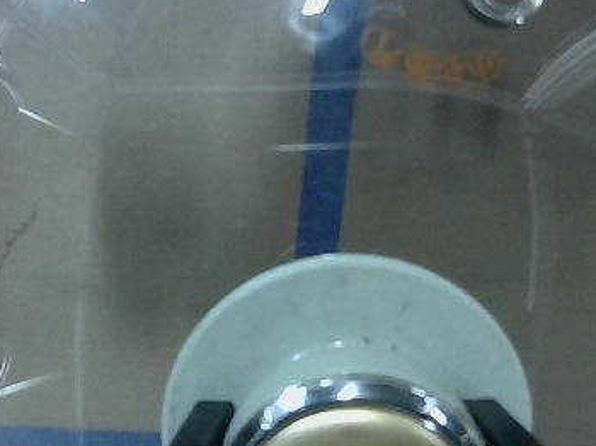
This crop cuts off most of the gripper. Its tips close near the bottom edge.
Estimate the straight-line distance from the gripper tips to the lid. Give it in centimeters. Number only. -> 8.6
